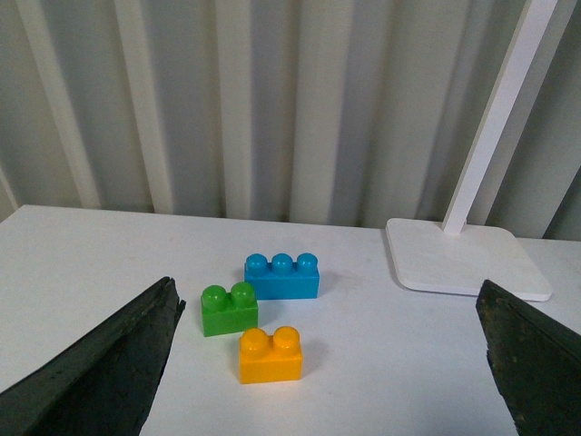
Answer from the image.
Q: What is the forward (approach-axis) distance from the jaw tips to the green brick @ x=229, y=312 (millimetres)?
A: approx. 229 mm
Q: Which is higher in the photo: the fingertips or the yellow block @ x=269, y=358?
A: the fingertips
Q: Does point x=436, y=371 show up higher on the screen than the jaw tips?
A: no
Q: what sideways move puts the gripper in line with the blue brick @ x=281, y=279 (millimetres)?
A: left by 20 mm
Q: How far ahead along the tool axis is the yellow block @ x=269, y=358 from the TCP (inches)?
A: approx. 7 in
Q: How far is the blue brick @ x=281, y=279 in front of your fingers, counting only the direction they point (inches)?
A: approx. 11 in
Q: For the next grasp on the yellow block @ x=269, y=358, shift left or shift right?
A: left
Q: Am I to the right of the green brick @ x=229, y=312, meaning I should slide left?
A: yes
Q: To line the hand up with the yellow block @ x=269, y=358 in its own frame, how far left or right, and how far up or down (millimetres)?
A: left by 31 mm, down by 234 mm
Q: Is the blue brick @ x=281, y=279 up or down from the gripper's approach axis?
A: down
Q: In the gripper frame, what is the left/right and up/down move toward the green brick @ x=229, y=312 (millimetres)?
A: left by 79 mm, down by 229 mm
